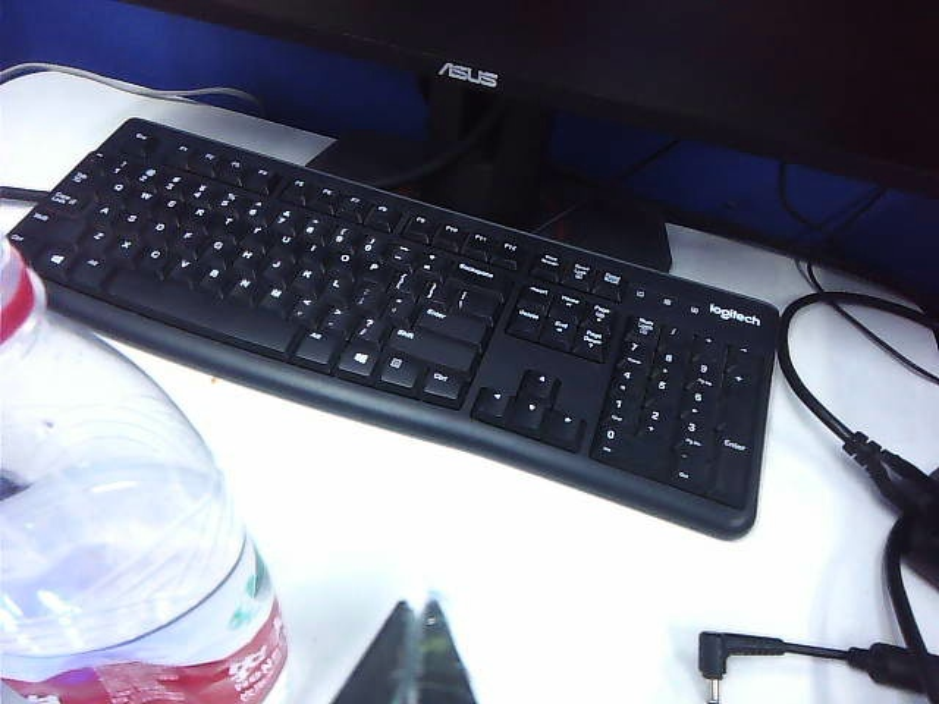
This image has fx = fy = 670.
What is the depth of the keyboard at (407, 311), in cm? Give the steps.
True size ~ 43.3 cm
Endpoints: (49, 196), (764, 427)
Size in the image = sqrt((764 - 49)**2 + (427 - 196)**2) = 751 px
Depth = focal length * true size / size in the image = 670 * 43.3 / 751 = 38.6 cm
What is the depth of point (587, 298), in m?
0.39
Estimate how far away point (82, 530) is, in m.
0.13
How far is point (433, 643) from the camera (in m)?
0.09
